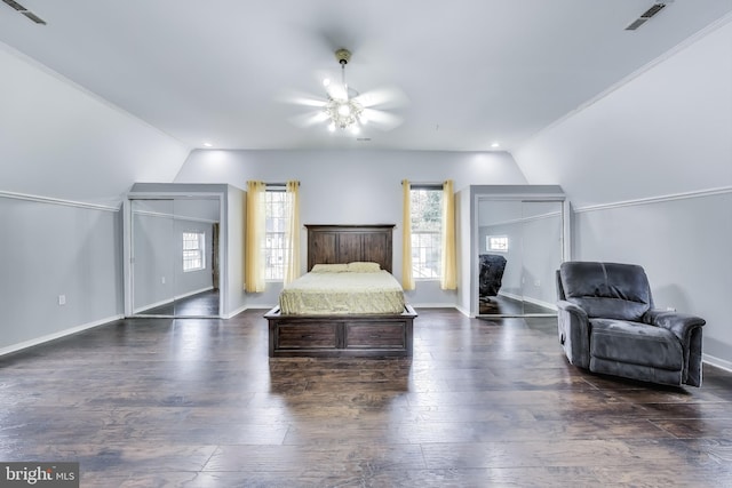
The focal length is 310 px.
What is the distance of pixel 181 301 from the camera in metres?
5.52

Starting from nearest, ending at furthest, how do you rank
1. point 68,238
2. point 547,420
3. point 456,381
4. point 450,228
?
point 547,420 < point 456,381 < point 68,238 < point 450,228

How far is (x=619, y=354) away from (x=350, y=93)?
12.0ft

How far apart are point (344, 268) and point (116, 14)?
3.95 m

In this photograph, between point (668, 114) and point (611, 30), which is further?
point (668, 114)

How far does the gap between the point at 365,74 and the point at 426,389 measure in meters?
3.03

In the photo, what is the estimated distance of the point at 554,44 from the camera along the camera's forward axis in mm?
2674

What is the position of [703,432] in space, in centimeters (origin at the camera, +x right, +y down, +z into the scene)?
(218, 122, 201)

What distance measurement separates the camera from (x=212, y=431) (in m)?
2.04

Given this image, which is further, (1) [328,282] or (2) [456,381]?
(1) [328,282]

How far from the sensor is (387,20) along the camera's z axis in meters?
2.37

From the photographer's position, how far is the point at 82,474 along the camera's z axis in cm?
166

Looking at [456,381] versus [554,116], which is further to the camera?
[554,116]

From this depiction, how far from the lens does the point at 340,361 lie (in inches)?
127

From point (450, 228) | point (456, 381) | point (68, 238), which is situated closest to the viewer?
point (456, 381)

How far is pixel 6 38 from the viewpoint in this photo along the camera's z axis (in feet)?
8.48

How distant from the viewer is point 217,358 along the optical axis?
3.31 metres

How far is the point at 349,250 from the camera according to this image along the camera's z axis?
5602 millimetres

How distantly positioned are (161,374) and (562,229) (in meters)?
5.84

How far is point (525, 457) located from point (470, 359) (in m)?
1.50

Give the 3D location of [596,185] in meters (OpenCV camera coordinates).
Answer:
(3.27, -0.83, 4.41)

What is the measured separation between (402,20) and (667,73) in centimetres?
247

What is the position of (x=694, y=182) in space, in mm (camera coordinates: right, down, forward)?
(3339, -627, 3154)
